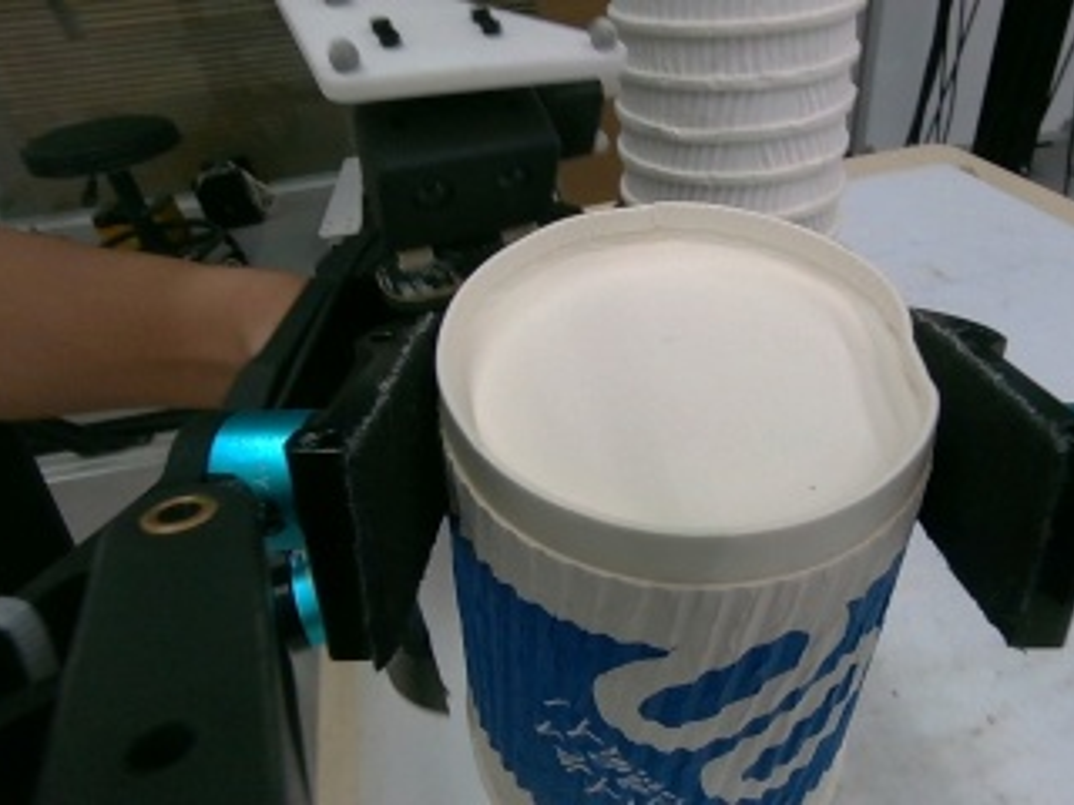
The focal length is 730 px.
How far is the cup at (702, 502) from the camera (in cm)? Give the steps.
Real span ≈ 5.5 cm
Endpoints: (456, 506), (919, 500)
Span in the image = √((919 − 456)² + (506 − 500)²) = 463 px
Depth = focal length × real span / span in the image = 730 × 5.5 / 463 = 8.7 cm
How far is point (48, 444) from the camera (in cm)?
136.6
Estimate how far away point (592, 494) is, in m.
0.08
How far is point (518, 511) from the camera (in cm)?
7.8
